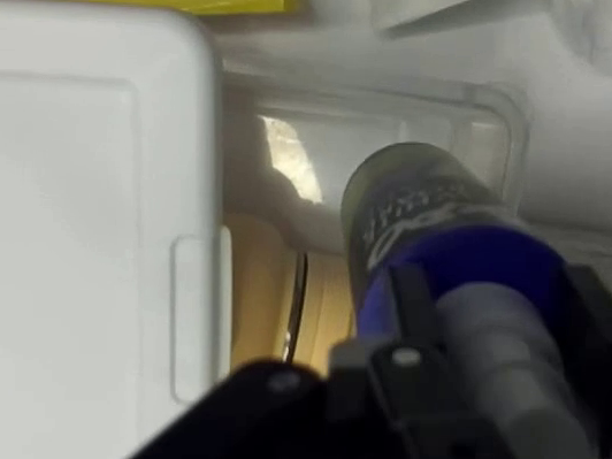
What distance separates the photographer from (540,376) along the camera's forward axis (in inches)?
5.57

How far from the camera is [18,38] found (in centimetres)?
26.5

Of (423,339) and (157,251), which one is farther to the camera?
(157,251)

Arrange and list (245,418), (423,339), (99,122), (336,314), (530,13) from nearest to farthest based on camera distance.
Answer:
(245,418) → (423,339) → (99,122) → (336,314) → (530,13)

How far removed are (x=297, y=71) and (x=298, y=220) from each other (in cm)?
6.8

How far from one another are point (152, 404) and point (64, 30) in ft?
0.43

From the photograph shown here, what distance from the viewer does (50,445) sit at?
0.30 metres

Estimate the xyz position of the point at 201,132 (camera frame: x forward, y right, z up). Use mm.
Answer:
(275, -34, 31)

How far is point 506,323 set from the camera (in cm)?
15.4

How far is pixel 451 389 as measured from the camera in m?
0.12

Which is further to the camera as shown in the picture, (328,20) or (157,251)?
(328,20)

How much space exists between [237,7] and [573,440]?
0.25 metres

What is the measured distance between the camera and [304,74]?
38.5cm

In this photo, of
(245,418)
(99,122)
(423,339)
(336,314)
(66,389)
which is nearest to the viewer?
(245,418)

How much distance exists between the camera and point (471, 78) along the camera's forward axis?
0.39 meters

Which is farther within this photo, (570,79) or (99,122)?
(570,79)

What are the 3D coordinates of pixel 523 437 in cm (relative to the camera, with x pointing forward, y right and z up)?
(13.3, 3.5, -3.3)

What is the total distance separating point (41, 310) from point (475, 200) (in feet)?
0.54

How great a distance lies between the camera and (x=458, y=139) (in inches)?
15.45

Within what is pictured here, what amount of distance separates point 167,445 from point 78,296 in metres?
0.19

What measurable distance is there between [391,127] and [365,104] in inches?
0.64

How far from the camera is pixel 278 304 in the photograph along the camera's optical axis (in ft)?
1.08

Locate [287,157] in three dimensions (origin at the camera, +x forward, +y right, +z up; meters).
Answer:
(0.391, -0.009, 0.034)
